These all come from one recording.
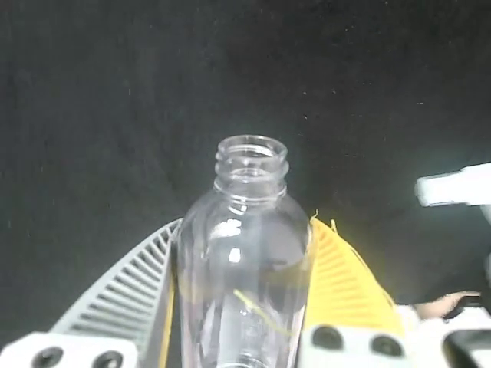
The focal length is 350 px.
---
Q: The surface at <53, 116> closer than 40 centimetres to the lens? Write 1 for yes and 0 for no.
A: 1
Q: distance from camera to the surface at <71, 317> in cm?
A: ~8.3 centimetres.
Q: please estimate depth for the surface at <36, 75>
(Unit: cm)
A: ~17.1 centimetres.
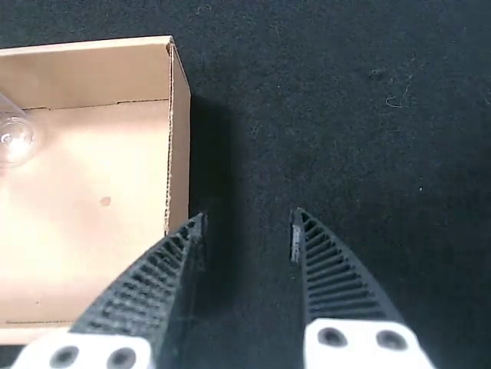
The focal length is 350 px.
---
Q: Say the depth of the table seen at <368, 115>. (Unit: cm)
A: ~21.4 centimetres.
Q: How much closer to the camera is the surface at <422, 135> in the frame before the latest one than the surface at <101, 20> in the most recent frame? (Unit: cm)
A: 7.7 centimetres.
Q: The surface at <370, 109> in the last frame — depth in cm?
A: ~21.5 centimetres.
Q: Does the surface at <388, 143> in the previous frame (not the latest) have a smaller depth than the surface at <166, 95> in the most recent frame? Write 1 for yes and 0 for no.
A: 1
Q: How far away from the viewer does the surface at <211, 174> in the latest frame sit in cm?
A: ~21.2 centimetres.
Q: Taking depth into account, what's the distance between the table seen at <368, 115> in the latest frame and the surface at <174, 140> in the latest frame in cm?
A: ~11.9 centimetres.
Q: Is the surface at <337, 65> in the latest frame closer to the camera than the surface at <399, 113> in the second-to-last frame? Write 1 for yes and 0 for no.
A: 0
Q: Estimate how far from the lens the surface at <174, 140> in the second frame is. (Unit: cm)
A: ~17.8 centimetres.
